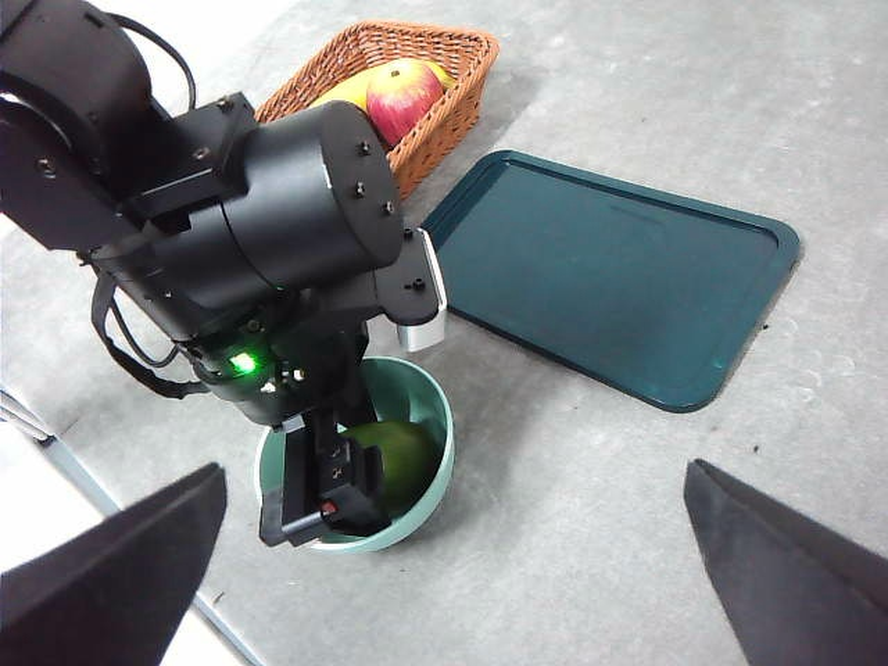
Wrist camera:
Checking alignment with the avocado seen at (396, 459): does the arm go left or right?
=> left
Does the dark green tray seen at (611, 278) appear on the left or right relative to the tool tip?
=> right
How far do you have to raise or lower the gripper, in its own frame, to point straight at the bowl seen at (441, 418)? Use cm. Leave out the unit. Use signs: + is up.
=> -11.1
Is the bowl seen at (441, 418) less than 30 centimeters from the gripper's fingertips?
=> yes
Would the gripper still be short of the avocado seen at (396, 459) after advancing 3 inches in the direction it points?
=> yes
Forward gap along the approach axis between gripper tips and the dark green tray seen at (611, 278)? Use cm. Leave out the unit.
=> 32.7
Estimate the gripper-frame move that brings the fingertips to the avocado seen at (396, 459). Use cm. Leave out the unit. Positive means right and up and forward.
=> [-3.4, -12.3, 19.8]
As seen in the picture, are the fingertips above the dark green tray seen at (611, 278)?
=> no
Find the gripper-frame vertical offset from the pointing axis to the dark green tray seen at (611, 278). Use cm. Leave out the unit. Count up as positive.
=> -5.5
